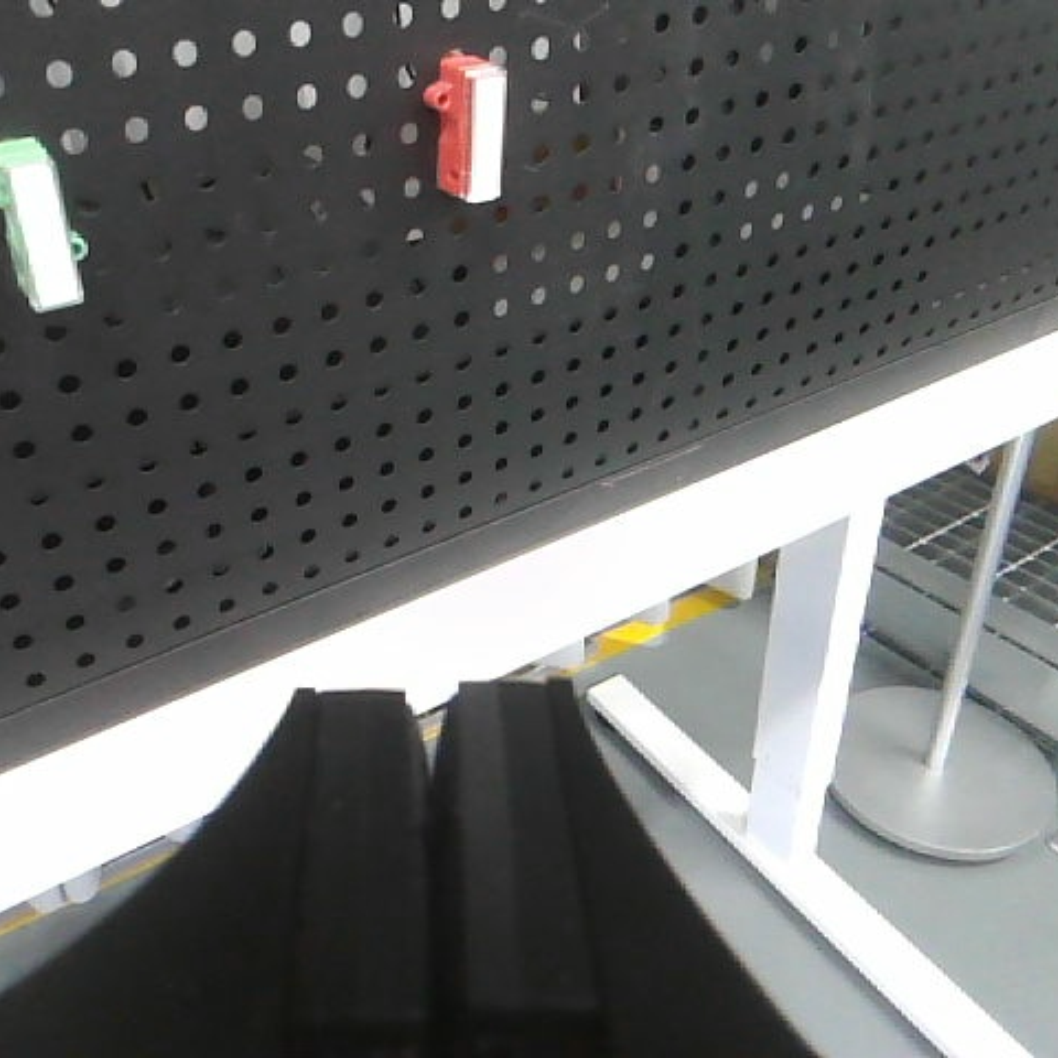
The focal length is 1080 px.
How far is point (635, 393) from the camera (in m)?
0.411
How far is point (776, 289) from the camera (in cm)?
42.5
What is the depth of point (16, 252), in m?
0.261
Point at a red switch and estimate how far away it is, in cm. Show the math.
Position in the image: (470, 89)
Edge pixels: (465, 56), (465, 199)
Size in the image = 199 − 56 = 143 px
Actual size ≈ 3.8 cm
Depth = focal length × actual size / size in the image = 1080 × 3.8 / 143 = 28.7 cm
